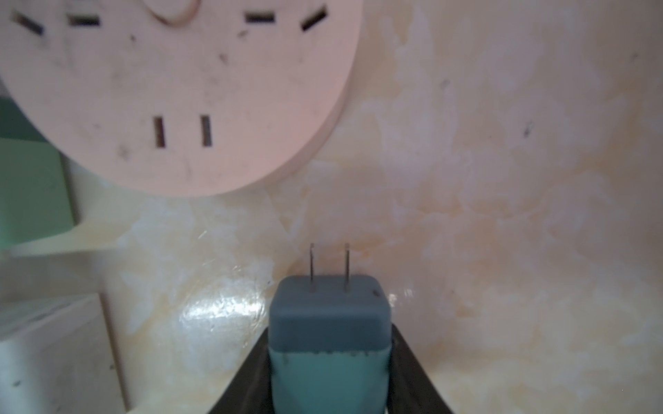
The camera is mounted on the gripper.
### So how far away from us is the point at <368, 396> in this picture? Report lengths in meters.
0.076

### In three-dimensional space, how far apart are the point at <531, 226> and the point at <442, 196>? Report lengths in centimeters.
4.1

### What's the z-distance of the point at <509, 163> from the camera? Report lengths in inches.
3.8

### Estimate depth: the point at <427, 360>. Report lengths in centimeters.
10.5

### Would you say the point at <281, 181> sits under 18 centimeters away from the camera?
Yes

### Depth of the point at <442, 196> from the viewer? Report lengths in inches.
3.8

